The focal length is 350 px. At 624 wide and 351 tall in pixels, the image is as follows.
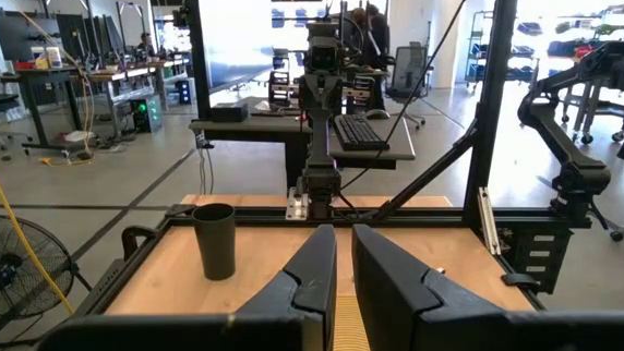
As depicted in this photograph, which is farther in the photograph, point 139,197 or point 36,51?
point 36,51

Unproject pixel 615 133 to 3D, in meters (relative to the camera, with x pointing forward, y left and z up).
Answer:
(4.004, -3.437, 0.475)

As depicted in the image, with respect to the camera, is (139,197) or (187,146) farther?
(187,146)

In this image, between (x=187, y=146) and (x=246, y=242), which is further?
(x=187, y=146)

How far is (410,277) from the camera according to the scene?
70mm

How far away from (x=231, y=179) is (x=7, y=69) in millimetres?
2921

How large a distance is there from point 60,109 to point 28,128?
41.3 centimetres

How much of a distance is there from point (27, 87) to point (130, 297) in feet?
13.363

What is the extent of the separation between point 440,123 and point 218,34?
3.934m

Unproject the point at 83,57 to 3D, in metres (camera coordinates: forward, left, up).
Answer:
(4.011, 2.644, 1.369)

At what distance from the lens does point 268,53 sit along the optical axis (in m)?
1.745

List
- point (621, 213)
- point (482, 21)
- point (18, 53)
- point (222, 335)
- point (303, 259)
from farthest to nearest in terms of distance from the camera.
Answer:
point (482, 21), point (18, 53), point (621, 213), point (303, 259), point (222, 335)

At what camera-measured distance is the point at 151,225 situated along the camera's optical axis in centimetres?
246.0

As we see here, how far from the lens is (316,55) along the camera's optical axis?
0.612 m

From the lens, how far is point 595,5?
4099 millimetres

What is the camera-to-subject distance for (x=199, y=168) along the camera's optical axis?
346.2cm

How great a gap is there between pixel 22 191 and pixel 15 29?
5.572 feet

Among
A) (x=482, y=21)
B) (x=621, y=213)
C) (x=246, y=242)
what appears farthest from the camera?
(x=482, y=21)

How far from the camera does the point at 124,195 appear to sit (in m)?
2.887

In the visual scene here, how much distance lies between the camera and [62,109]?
440.3 cm

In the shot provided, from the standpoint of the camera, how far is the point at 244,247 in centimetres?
75.9

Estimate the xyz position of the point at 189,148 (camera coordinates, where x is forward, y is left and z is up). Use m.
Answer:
(4.004, 1.400, 0.304)

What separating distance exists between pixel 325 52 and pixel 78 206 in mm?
2821
